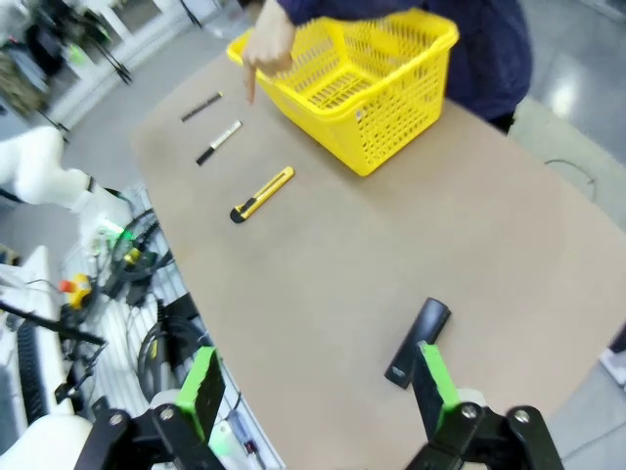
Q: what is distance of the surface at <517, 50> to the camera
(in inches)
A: 21.3 inches
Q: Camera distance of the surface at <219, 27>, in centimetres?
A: 292.4 centimetres
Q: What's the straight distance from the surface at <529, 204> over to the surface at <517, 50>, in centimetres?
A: 33.7 centimetres
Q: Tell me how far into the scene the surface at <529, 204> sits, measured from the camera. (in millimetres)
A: 468 millimetres
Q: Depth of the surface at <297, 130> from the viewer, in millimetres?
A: 695 millimetres
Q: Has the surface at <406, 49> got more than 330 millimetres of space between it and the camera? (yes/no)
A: yes
